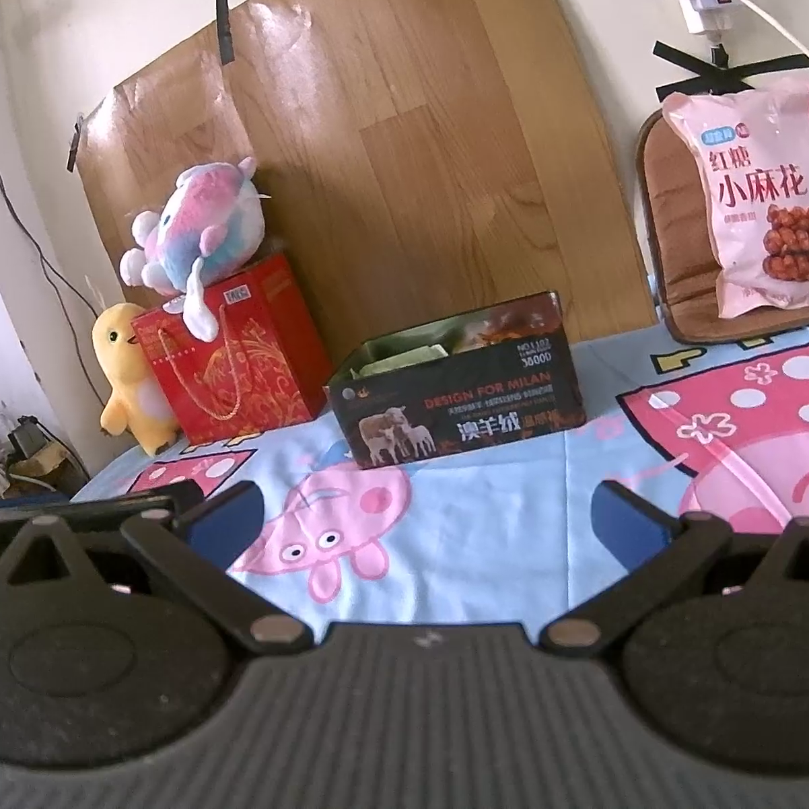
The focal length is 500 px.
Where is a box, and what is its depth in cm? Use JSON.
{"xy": [503, 381], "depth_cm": 36.8}
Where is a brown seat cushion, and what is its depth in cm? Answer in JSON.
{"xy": [686, 269], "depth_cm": 50.0}
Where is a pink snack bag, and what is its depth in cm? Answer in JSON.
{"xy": [791, 242], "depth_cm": 37.1}
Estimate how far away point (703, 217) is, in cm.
46.6
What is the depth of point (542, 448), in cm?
36.4
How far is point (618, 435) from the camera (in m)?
0.34
